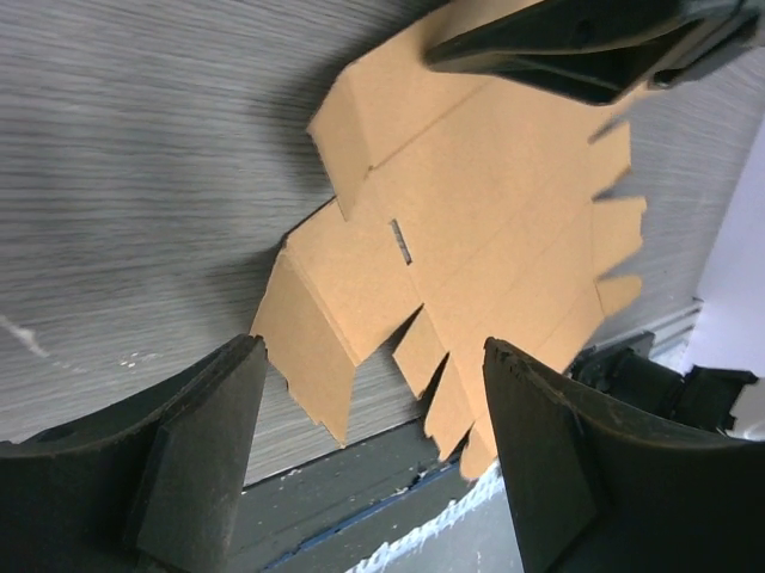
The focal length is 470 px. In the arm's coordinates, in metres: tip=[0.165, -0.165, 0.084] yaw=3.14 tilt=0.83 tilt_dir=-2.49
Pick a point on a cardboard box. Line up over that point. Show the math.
Cardboard box: pixel (466, 226)
Where the gripper would land: (262, 280)
Offset right in the image ≈ 0.130 m
Offset up in the image ≈ 0.000 m
Image right, in the arm's axes = (cos(yaw), sin(yaw)) = (cos(3.14), sin(3.14)) = (-1.000, 0.002)
Image up, in the arm's axes = (-sin(yaw), cos(yaw)) = (-0.002, -1.000)
Move = offset right × image right + offset up × image up = 0.130 × (-1.000, 0.002) + 0.000 × (-0.002, -1.000) = (-0.130, 0.000) m
Target = tip + move = (0.165, -0.165) + (-0.130, 0.000) = (0.035, -0.165) m
Length of the move = √((-0.130)² + 0.000²) = 0.130 m
Lined up to begin with (within 0.02 m)? 0.130 ≥ 0.02, so no
